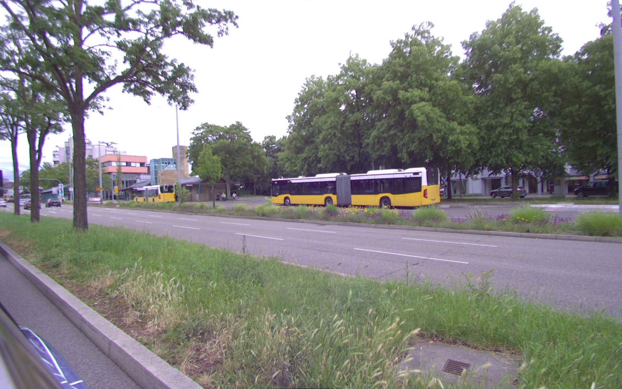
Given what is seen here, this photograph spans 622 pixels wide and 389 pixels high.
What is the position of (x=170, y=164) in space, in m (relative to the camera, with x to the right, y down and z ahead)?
(-29.11, -5.97, 69.22)

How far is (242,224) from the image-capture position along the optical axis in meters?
18.6

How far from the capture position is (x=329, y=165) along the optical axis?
1345 inches

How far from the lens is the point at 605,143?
25.3 m

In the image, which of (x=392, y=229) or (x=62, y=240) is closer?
(x=62, y=240)

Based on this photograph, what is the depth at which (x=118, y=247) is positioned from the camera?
24.7 ft

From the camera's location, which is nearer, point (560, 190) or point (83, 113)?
point (83, 113)

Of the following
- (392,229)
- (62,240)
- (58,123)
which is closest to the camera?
(62,240)

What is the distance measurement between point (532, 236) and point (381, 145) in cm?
1798

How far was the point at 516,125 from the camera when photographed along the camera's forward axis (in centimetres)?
2434

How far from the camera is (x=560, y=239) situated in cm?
1065

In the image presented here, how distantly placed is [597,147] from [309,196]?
23.8 m

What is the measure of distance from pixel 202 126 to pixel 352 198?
35.3 m

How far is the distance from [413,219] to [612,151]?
20264 millimetres

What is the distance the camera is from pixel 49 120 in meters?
16.6

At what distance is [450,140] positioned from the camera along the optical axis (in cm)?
2360

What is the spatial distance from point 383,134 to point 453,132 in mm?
6258

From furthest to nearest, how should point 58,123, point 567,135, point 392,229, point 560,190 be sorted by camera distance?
point 560,190 > point 567,135 > point 58,123 > point 392,229

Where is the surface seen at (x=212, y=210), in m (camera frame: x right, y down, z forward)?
(-8.00, 1.43, 27.66)

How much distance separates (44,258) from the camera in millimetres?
7000

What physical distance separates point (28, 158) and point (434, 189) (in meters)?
25.1

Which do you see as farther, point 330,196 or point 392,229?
point 330,196

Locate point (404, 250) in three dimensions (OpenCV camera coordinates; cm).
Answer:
(270, 151, 884)
